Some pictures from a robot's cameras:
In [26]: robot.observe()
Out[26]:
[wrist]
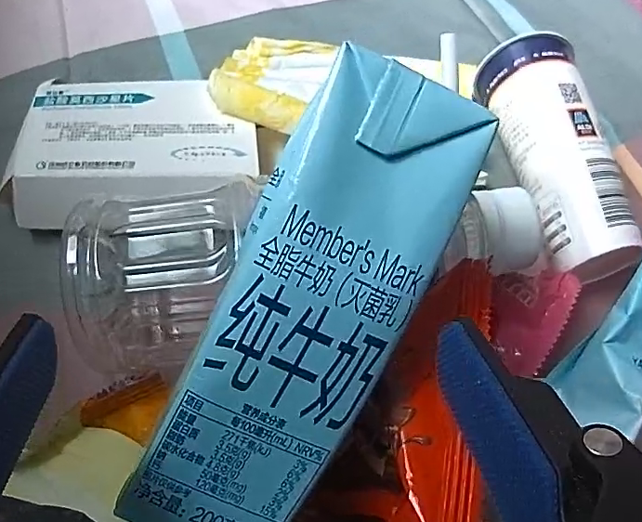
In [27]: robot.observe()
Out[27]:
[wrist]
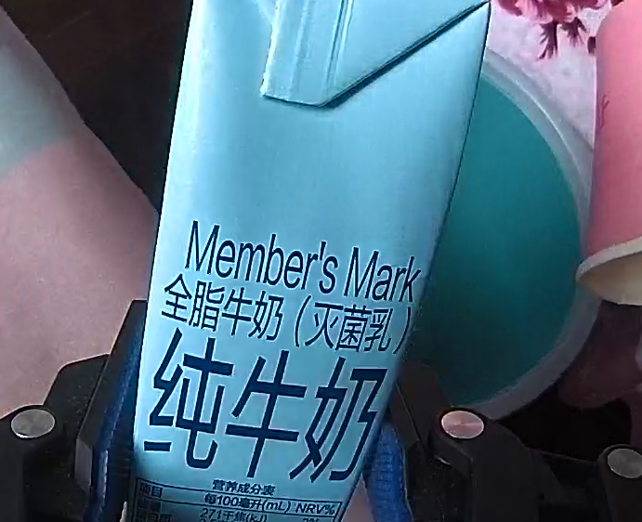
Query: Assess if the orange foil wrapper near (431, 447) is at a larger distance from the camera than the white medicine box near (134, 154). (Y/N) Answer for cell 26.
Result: N
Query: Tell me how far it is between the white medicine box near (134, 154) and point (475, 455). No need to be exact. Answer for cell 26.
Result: Approximately 19 cm
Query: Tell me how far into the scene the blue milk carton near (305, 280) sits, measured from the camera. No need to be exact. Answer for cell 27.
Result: Approximately 8 cm
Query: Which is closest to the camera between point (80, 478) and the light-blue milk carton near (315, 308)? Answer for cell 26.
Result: The light-blue milk carton near (315, 308)
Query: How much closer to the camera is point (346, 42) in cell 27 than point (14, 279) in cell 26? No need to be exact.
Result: 15 cm
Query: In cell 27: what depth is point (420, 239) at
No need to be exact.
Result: Approximately 8 cm
